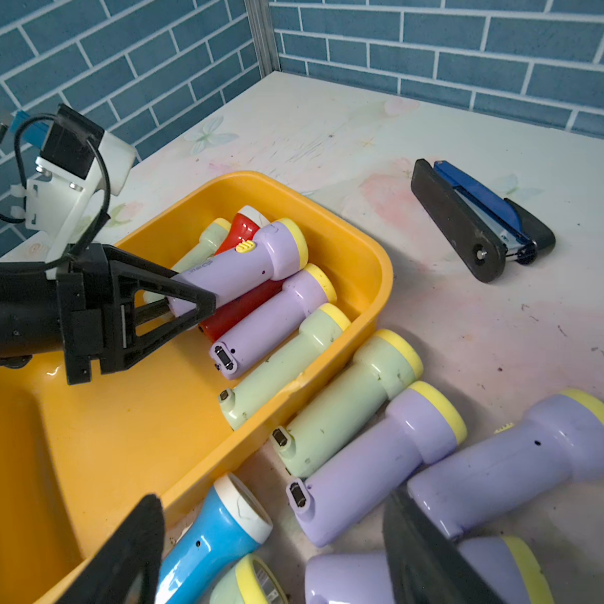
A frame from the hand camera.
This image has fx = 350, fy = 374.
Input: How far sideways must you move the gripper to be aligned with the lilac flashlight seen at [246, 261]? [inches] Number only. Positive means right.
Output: -0.7
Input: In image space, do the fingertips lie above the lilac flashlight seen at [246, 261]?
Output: no
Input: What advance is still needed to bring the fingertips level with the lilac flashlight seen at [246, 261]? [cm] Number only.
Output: 22.2
